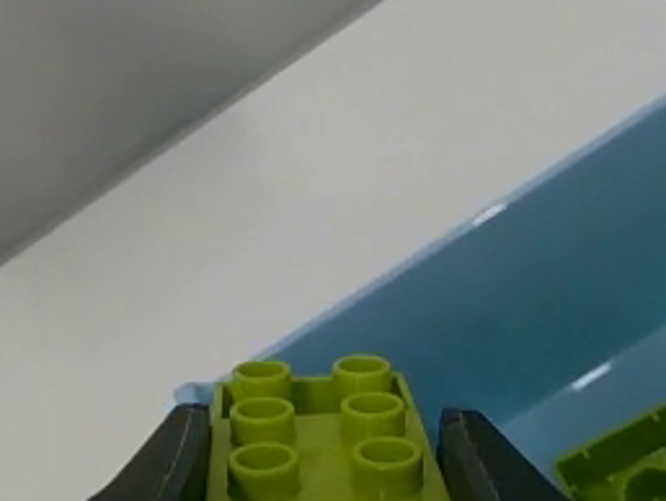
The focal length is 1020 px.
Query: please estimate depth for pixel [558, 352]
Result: 23.1 centimeters
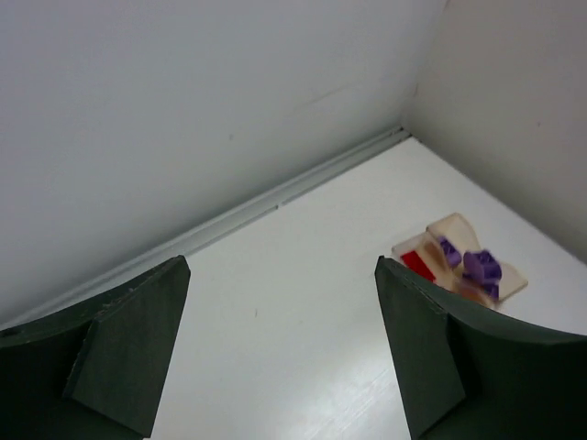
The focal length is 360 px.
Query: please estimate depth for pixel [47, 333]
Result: 7.3 centimeters
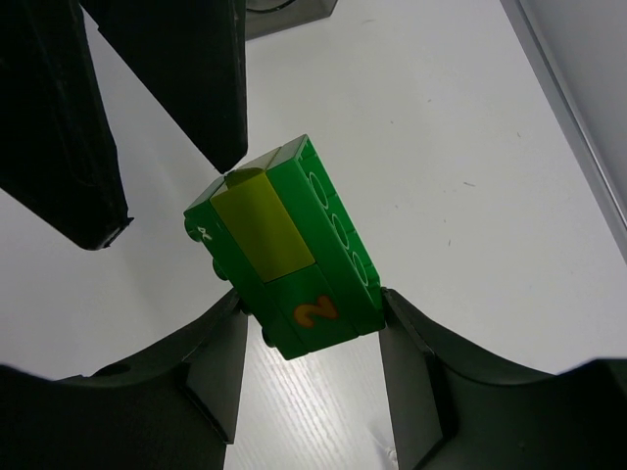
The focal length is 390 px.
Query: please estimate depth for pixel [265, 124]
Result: 37.7 centimeters
